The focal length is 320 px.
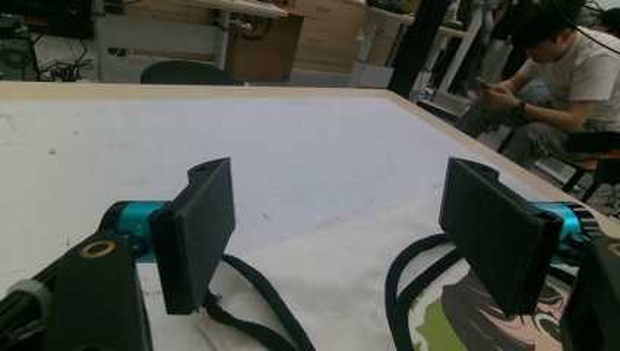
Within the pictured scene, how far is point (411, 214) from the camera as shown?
1.014 ft

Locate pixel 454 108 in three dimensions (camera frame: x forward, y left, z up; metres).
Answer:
(2.931, -1.332, 0.615)

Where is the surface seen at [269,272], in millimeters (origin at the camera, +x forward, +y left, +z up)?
(209, 27, -64)

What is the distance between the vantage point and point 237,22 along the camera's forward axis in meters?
1.71

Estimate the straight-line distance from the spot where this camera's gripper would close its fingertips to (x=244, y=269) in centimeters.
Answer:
11.9

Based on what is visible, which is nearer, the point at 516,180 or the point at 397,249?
the point at 397,249

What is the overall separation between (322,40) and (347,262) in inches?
116.06

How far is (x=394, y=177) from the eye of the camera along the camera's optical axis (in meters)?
0.36

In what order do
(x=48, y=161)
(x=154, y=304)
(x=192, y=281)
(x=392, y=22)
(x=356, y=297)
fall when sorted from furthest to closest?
(x=392, y=22) > (x=48, y=161) > (x=356, y=297) > (x=154, y=304) > (x=192, y=281)

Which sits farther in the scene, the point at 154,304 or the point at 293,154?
the point at 293,154

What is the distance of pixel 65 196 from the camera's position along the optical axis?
8.42 inches

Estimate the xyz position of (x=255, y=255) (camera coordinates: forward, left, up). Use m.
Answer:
(0.218, 0.038, -0.055)

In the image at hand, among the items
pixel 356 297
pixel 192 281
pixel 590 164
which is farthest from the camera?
pixel 590 164

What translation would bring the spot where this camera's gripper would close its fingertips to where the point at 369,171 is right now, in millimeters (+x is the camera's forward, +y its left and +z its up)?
(245, -56, 6)

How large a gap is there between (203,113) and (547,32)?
62.24 inches

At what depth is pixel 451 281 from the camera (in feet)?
0.81

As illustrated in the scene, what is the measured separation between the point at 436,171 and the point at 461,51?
3006 millimetres

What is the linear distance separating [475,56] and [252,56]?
2100mm

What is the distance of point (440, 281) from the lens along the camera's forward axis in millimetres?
244

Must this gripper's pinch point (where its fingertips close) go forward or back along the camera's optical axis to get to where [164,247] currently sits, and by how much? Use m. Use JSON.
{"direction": "back", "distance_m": 0.040}

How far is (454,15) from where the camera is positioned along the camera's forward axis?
238.1cm

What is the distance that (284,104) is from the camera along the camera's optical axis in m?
0.45

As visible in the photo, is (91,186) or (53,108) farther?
(53,108)

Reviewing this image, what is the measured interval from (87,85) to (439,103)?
120.97 inches

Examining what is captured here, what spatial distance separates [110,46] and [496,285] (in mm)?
1862

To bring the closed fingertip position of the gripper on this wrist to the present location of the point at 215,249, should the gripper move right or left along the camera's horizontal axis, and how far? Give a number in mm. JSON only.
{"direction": "left", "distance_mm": 36}

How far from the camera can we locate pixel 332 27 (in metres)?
2.86
